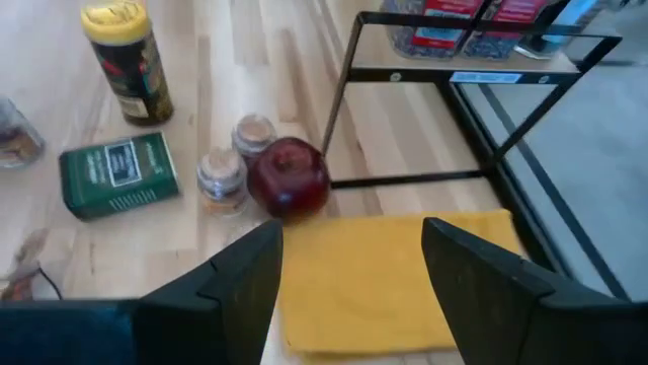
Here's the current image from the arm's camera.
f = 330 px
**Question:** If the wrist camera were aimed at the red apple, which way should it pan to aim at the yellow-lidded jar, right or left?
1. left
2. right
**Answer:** 1.

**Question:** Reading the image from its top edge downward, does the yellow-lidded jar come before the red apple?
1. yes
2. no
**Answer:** 1.

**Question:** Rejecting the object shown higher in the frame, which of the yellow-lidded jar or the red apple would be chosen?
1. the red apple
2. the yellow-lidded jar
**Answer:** 1.

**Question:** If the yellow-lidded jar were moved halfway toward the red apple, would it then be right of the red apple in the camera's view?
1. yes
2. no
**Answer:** 2.

